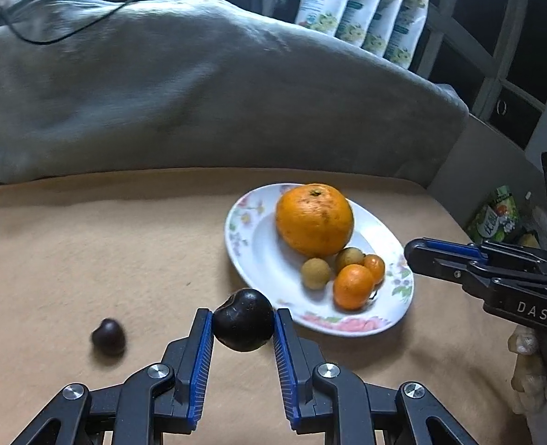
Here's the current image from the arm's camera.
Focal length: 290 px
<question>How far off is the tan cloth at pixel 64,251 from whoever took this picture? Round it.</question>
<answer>8 inches</answer>
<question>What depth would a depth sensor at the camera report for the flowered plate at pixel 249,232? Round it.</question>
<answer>10 inches</answer>
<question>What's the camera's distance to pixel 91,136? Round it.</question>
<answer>9 inches</answer>
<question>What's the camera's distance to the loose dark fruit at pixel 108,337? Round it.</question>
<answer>6 inches</answer>
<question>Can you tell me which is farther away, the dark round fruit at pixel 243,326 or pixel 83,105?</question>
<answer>pixel 83,105</answer>
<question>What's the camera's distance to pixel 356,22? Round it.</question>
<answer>16 inches</answer>
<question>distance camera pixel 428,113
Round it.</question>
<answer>15 inches</answer>
